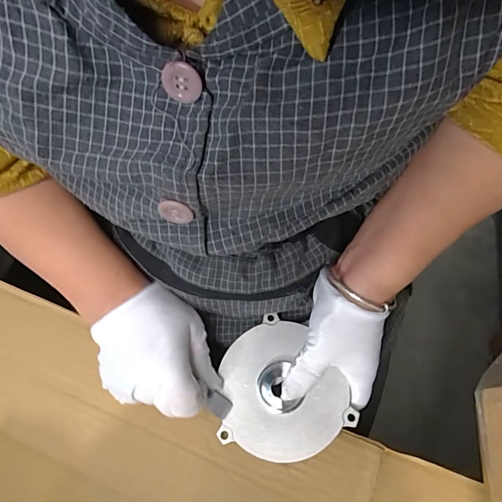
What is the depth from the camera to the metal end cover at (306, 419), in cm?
34.2
